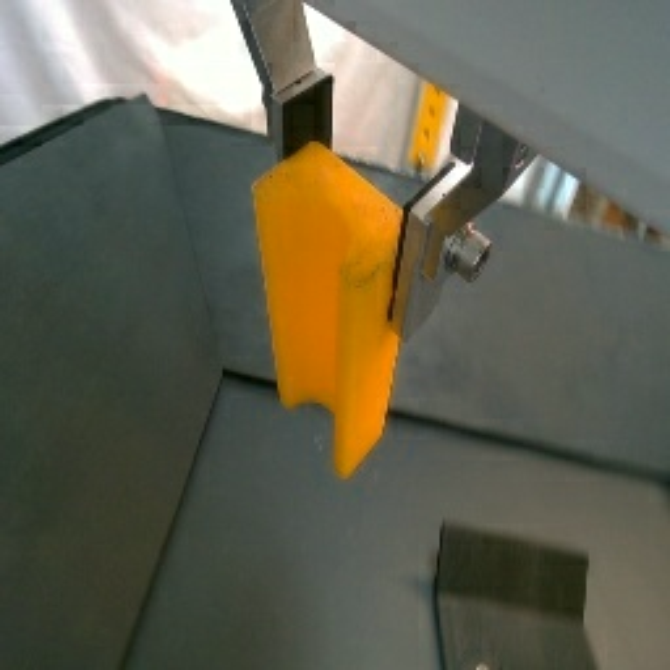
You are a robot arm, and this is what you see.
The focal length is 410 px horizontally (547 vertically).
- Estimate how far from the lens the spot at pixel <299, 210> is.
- 5.2 inches.
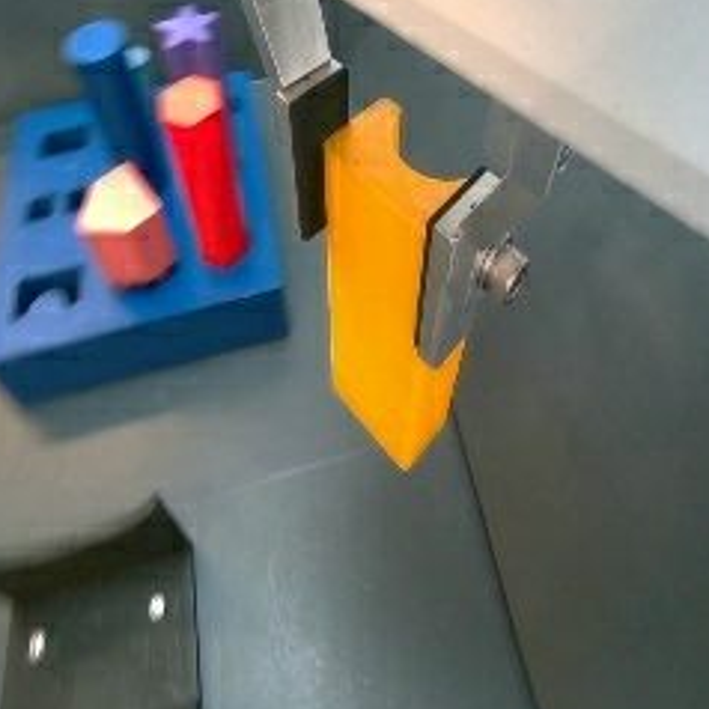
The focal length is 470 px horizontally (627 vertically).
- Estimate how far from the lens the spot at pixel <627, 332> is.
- 11.1 inches.
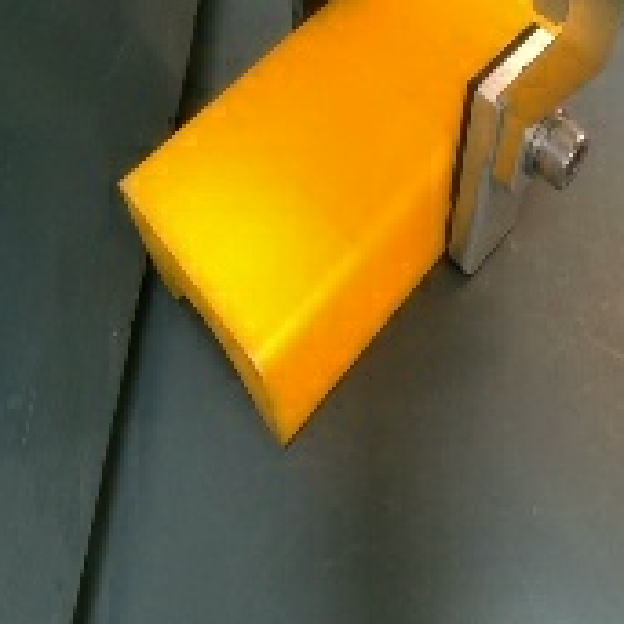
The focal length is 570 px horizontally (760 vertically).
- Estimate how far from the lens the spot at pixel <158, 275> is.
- 5.7 inches.
